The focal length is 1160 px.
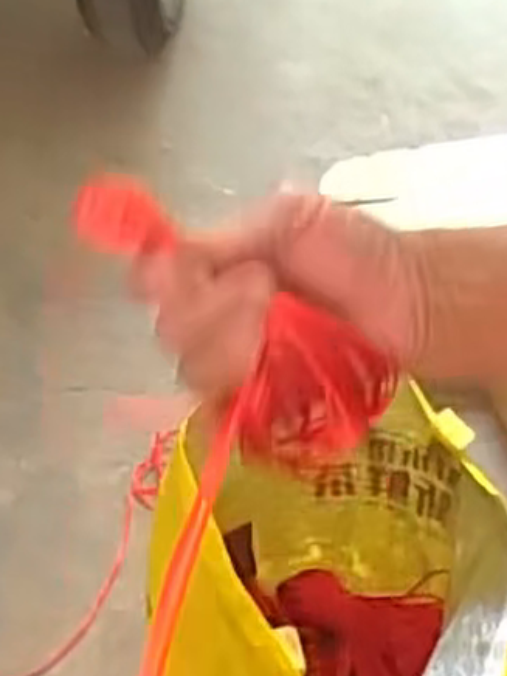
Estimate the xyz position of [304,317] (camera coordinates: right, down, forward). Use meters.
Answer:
(0.021, -0.009, 0.465)

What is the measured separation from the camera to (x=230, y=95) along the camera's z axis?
1.271 m

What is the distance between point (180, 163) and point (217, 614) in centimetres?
67.3

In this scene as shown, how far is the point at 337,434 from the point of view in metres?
0.497

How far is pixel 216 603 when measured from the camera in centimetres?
63.3

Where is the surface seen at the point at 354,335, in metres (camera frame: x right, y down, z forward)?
(0.042, -0.001, 0.481)

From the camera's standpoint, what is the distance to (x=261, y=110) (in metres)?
1.261

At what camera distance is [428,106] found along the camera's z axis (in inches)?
50.36

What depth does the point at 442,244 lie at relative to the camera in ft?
1.612

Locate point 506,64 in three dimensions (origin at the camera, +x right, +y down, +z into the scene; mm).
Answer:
(290, -314, 1318)

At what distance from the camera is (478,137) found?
47.06 inches

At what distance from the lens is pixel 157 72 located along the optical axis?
133.3 cm

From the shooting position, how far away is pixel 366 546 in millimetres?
861

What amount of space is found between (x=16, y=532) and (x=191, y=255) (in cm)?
53.7

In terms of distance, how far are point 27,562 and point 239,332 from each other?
1.741ft

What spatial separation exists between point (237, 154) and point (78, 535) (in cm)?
47.8
